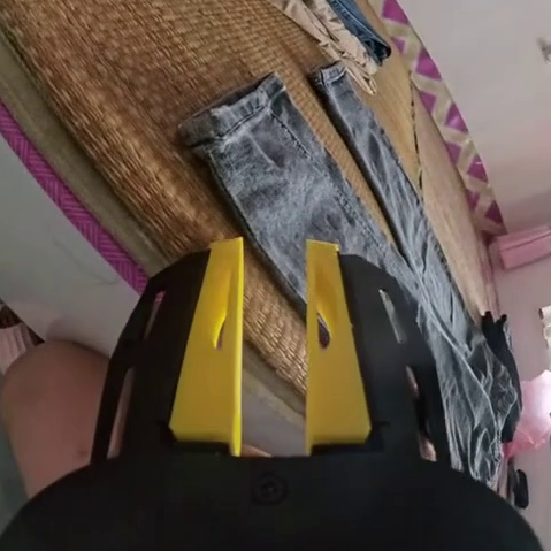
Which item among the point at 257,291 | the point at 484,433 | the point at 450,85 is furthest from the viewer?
the point at 450,85

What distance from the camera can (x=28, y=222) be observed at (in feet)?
0.77

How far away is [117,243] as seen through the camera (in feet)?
0.69

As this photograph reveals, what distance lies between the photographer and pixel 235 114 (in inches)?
10.03

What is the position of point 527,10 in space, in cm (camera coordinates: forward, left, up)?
(135.0, -179.6, 180.4)

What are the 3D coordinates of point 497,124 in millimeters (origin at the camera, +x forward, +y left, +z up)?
(2071, -1806, 1174)

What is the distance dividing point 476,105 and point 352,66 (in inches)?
83.83

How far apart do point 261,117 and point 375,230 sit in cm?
25.6

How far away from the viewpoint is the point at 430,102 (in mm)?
2138

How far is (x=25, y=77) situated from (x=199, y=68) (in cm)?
17.6

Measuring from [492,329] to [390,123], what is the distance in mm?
946

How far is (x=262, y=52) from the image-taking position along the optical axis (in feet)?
1.26

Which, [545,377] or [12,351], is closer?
[12,351]

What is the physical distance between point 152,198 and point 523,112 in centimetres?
292.3

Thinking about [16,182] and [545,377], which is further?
[545,377]

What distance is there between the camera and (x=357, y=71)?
0.67 metres

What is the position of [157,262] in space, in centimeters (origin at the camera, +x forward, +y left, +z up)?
(21.8, 8.3, 0.8)

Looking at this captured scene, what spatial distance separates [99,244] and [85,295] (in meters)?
0.11

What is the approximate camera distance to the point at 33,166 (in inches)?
7.02

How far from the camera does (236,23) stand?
1.168 ft

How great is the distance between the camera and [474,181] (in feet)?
8.16

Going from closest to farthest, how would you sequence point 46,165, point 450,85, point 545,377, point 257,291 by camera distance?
point 46,165, point 257,291, point 545,377, point 450,85

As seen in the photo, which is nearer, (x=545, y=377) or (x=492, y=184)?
(x=545, y=377)
